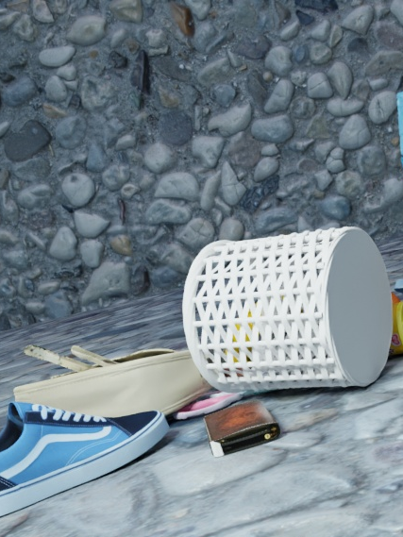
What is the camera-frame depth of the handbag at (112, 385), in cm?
111.6
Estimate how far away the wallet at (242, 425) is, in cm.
92.7
